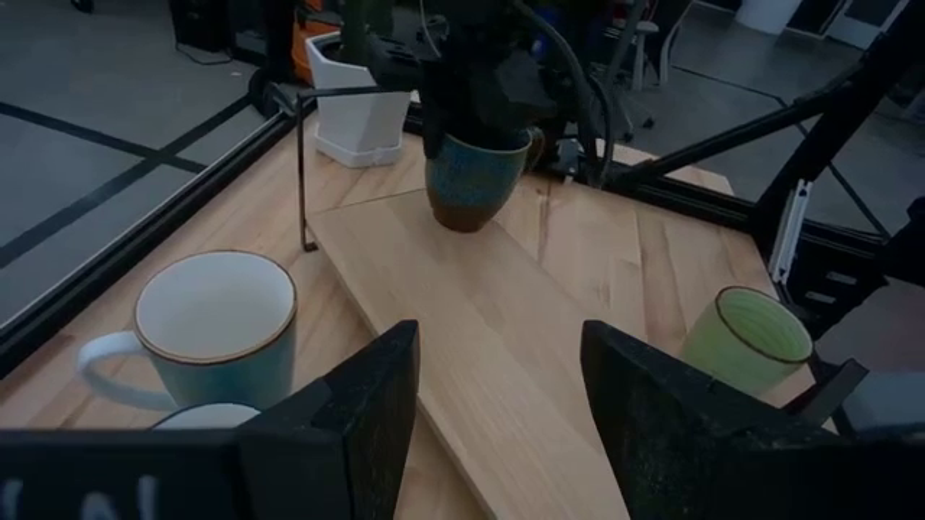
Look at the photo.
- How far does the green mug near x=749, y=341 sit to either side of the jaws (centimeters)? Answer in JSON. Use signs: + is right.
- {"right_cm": 23.4}
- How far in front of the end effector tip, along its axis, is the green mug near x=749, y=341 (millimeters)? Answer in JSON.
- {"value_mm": 259}
